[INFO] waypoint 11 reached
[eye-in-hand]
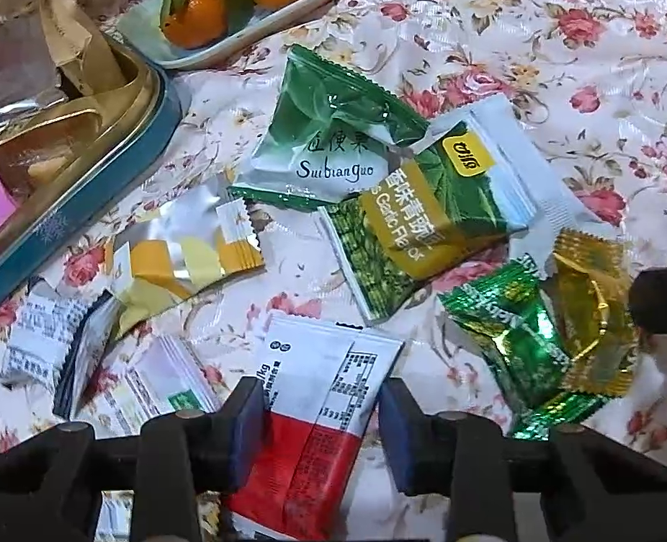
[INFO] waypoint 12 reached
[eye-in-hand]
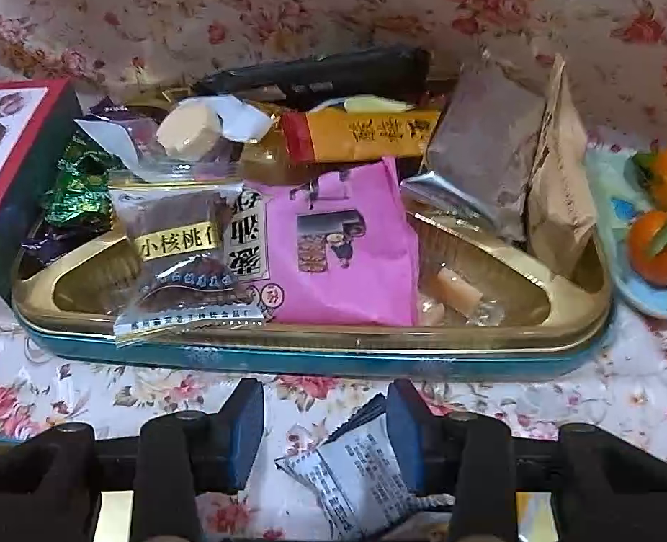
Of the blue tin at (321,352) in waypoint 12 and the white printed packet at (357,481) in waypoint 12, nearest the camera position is the white printed packet.
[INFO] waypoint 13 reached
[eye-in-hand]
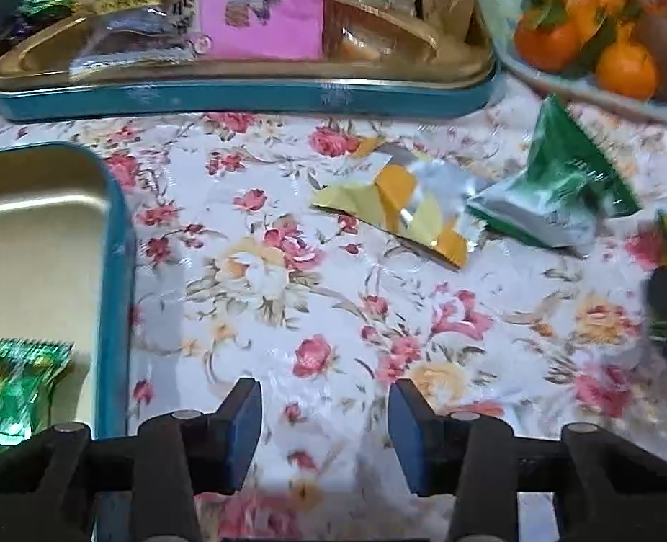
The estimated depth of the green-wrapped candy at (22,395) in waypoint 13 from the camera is 6.5 in.
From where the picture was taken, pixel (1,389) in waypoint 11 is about 8.2 in away.
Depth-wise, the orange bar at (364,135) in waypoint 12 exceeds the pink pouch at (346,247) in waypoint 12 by 1.4 in.
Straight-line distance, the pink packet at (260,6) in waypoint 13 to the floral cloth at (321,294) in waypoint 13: 6.3 in.
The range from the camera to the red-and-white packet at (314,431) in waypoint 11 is 6.4 in.
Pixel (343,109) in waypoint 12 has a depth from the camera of 11.5 in.
